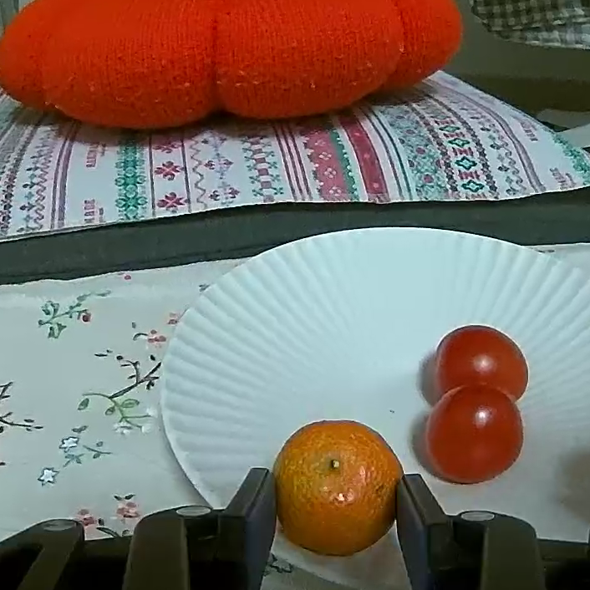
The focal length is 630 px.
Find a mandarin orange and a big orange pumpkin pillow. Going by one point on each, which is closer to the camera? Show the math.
Mandarin orange: pixel (338, 487), depth ≈ 14.6 cm
Big orange pumpkin pillow: pixel (227, 29), depth ≈ 33.4 cm
Depths: 14.6 < 33.4
Answer: mandarin orange
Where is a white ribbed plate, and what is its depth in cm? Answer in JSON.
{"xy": [320, 305], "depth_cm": 28.9}
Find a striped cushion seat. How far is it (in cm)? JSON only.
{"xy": [227, 163], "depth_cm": 37.3}
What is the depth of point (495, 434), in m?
0.221
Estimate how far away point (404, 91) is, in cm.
48.0
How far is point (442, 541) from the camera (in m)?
0.111
